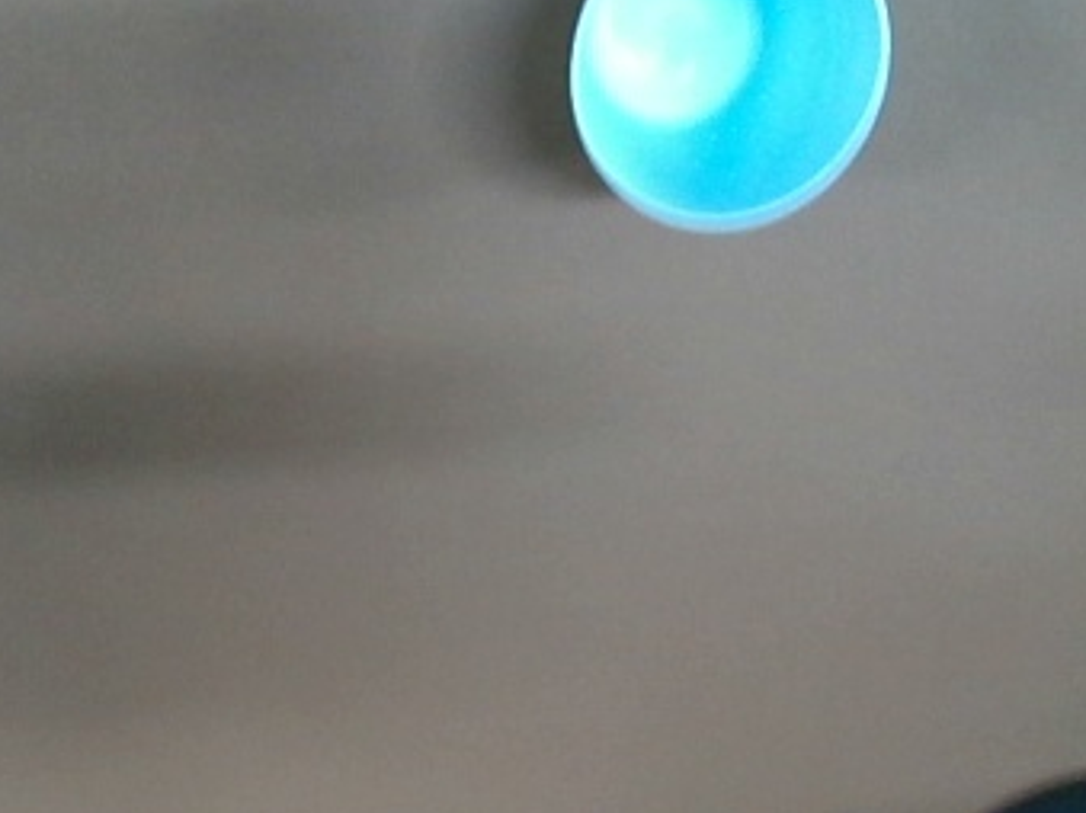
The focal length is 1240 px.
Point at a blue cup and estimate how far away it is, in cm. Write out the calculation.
Location: (728, 81)
Edges: (571, 60), (888, 60)
Span in the image = 888 - 571 = 317 px
Physical span ≈ 8.4 cm
Depth = focal length · physical span / span in the image = 1240 · 8.4 / 317 = 32.9 cm
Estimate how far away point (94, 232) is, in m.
0.388
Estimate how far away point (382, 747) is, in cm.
47.5
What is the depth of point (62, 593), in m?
0.445
